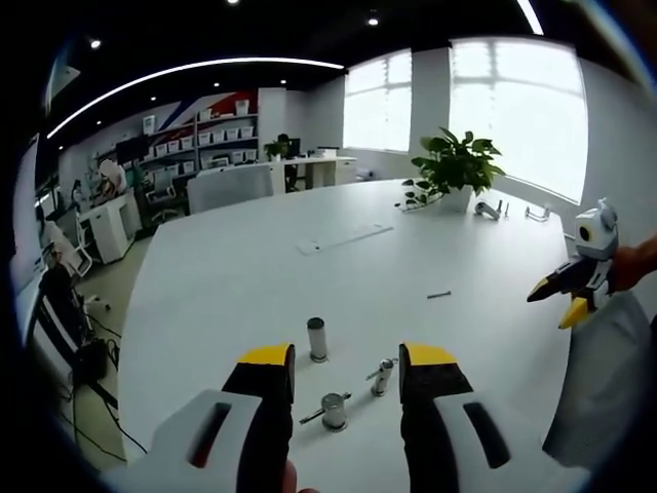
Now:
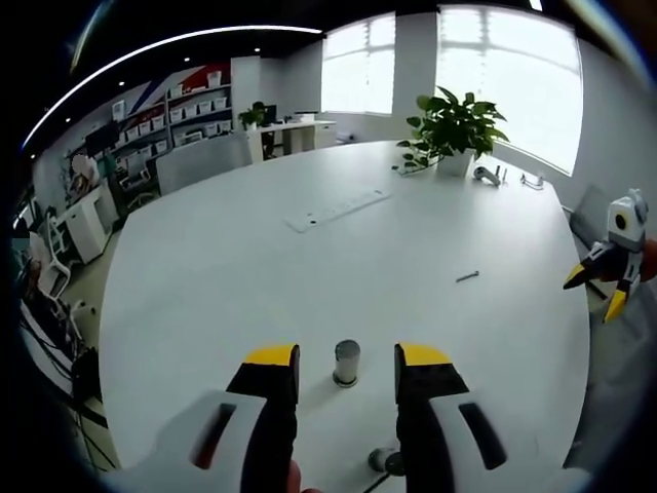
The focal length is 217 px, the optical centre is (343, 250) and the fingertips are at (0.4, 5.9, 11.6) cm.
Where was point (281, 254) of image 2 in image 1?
[289, 269]
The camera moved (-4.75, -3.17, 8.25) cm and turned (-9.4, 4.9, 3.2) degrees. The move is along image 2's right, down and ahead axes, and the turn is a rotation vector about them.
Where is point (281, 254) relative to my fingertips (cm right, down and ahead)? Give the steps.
In image 1: (289, 269)
Lens distortion: small
Corrected for the turn = (289, 269) rotated by (9.4, -4.9, -3.2) degrees = (269, 237)
Shift in y = 237 - 254 = -17 px
Pixels from centre = 237 - 250 = -13 px
Depth = (focal length * move down - pixels from centre * move ahead) / shift = (217 * (-3.17) - (-13) * 8.25) / (-17) = (-687.89 - (-107.25)) / (-17) = -580.64 / (-17) = 34.2 cm
Right of the camera: about -10.1 cm
Down from the camera: about 0.5 cm
From the fingertips = (right, down, depth) - fingertips = (-10.1, 0.5, 34.2) - (0.4, 5.9, 11.6) = (-10.5, -5.4, 22.6) cm
Would the fingertips close on that exact spot? no
